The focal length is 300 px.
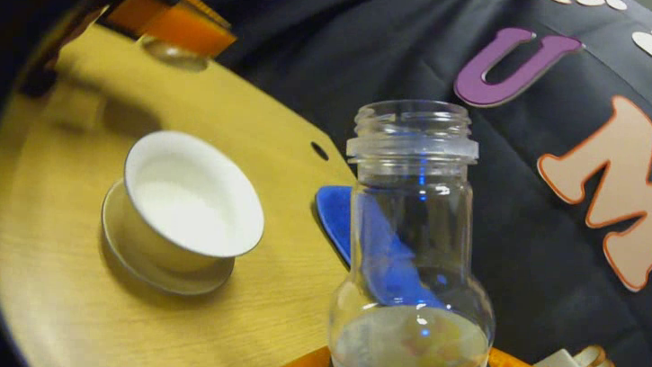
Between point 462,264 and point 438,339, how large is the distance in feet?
0.097

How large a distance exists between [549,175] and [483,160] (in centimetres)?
14.5

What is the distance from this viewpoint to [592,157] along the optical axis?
15.08 inches

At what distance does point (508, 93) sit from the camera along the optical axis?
0.483 meters

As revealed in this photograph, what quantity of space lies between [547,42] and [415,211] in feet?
2.320

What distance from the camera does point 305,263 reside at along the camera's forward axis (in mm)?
302

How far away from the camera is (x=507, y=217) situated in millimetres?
468

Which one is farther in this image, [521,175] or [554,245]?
[521,175]

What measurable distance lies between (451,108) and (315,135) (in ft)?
2.183

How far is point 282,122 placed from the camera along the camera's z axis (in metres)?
0.651

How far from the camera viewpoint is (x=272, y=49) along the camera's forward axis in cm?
71.7

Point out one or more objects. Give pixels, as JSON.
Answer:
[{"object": "water bottle", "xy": [410, 289]}, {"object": "teacup", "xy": [186, 208]}]

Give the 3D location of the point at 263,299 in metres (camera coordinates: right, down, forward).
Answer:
(-0.058, 0.104, 0.219)

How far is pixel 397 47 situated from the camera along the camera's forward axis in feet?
2.270

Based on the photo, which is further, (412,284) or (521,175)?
(521,175)

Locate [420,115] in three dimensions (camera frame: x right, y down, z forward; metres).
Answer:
(0.027, -0.024, 0.080)

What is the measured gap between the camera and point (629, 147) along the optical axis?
0.332 m
